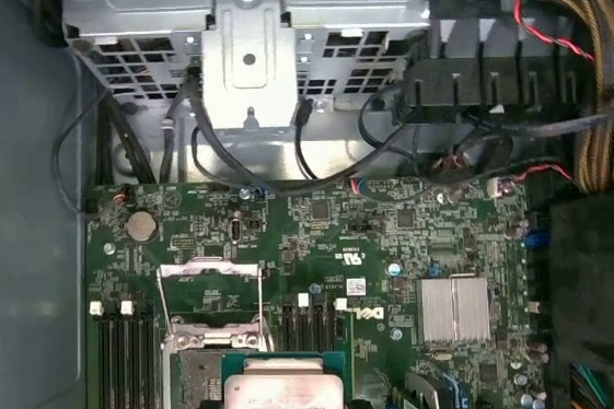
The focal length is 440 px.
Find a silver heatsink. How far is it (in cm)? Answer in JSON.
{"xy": [454, 305], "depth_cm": 28.6}
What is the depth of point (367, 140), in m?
0.291
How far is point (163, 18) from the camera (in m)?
0.226
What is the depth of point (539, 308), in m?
0.284
